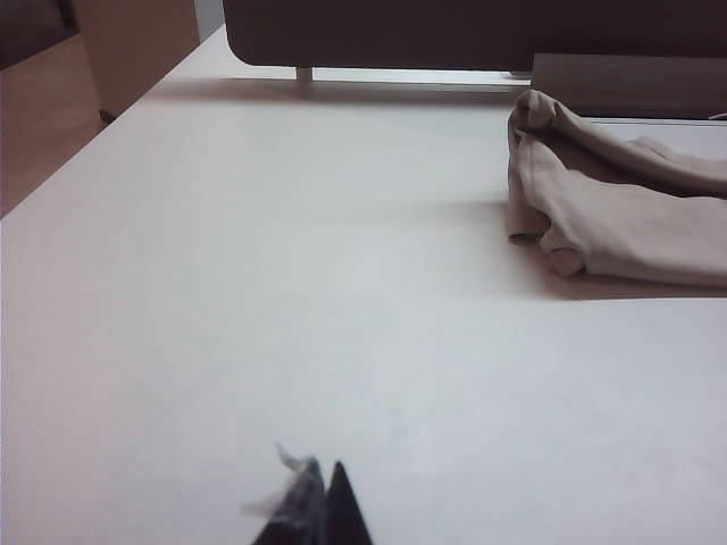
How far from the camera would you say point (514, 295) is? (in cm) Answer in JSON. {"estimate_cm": 34.7}
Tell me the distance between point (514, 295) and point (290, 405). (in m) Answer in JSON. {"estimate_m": 0.168}
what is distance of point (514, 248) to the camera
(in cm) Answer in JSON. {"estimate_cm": 39.6}
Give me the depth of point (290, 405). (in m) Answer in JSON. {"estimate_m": 0.270}
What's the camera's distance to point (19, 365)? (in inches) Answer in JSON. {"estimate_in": 11.5}
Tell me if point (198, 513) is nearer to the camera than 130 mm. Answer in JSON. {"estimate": false}
